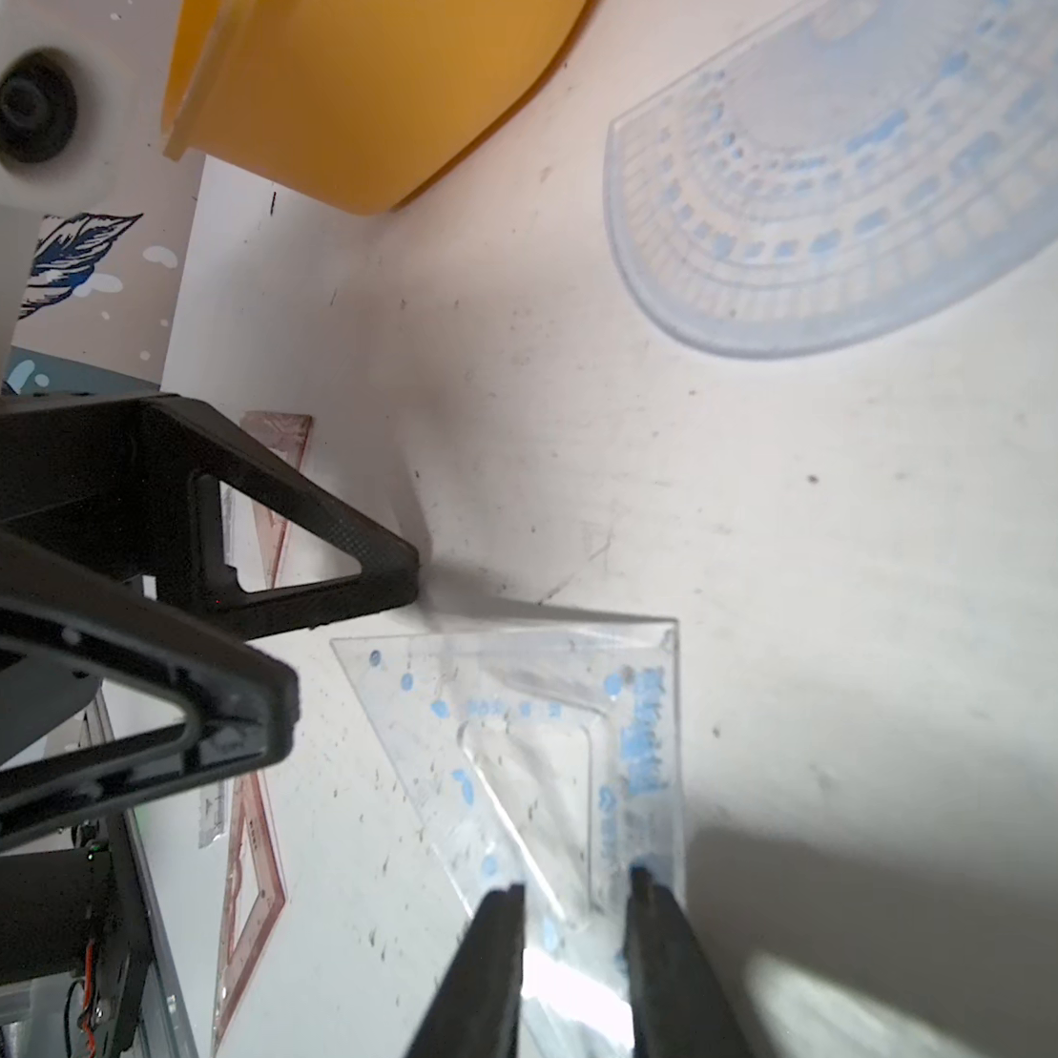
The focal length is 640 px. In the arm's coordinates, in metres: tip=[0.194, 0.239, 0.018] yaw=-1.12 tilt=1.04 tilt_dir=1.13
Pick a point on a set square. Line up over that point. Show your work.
Set square: pixel (643, 770)
Spot straight below the gripper: (629, 906)
Gap right in the picture ≈ 0.004 m
Gap up in the picture ≈ 0.020 m
Picture right, in the arm's axes = (cos(yaw), sin(yaw)) = (cos(-1.12), sin(-1.12)) = (0.436, -0.900)
Picture up, in the arm's axes = (-sin(yaw), cos(yaw)) = (0.900, 0.436)
Move = gap right × picture right + gap up × picture up = 0.004 × (0.436, -0.900) + 0.020 × (0.900, 0.436) = (0.020, 0.005) m
New position = tip + move = (0.194, 0.239) + (0.020, 0.005) = (0.214, 0.244) m
Length of the move = √(0.020² + 0.005²) = 0.021 m
Already lined up (within 0.02 m)? 0.021 ≥ 0.02, so no
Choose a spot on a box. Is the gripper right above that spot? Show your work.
Box: pixel (365, 95)
Spot straight below the gripper: (629, 906)
Gap right in the picture ≈ -0.049 m
Gap up in the picture ≈ 0.166 m
Picture right, in the arm's axes = (cos(yaw), sin(yaw)) = (cos(-1.12), sin(-1.12)) = (0.436, -0.900)
Picture up, in the arm's axes = (-sin(yaw), cos(yaw)) = (0.900, 0.436)
Move = gap right × picture right + gap up × picture up = -0.049 × (0.436, -0.900) + 0.166 × (0.900, 0.436) = (0.128, 0.116) m
New position = tip + move = (0.194, 0.239) + (0.128, 0.116) = (0.322, 0.355) m
Length of the move = √(0.128² + 0.116²) = 0.173 m
Lined up (within 0.02 m)? 0.173 ≥ 0.02, so no
